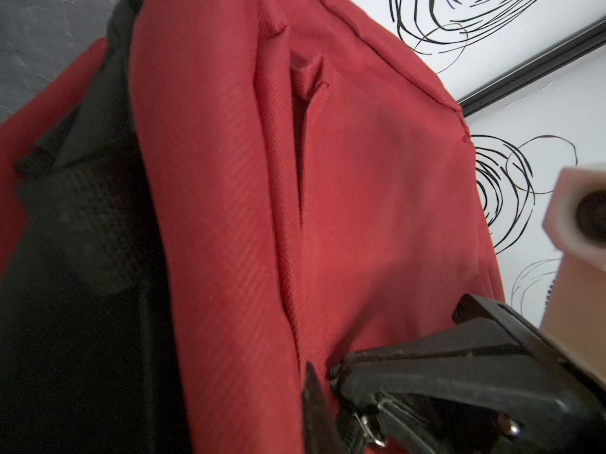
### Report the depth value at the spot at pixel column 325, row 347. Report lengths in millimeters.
It's about 116mm away.

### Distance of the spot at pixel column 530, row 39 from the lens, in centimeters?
Roughly 54.8cm from the viewpoint.

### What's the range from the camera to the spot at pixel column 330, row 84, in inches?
It's 5.0in away.

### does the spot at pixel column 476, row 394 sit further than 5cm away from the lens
yes

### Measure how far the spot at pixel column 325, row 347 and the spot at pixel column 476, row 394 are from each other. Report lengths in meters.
Roughly 0.060m in a straight line.

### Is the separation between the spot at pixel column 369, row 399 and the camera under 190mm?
yes

